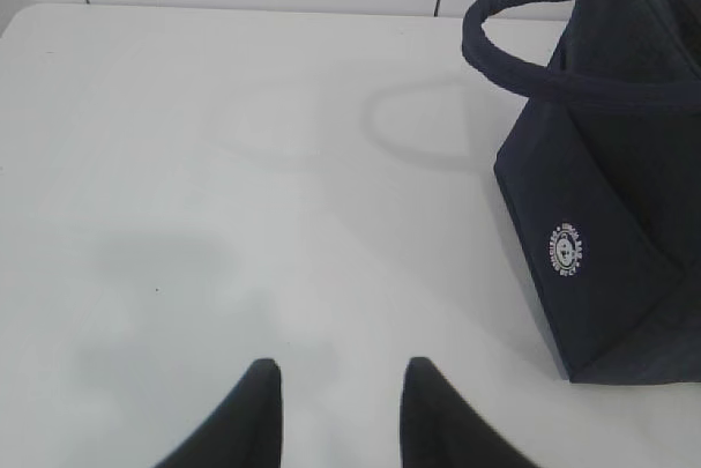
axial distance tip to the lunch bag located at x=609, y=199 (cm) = 13.4
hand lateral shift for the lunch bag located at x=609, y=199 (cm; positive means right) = 11.5
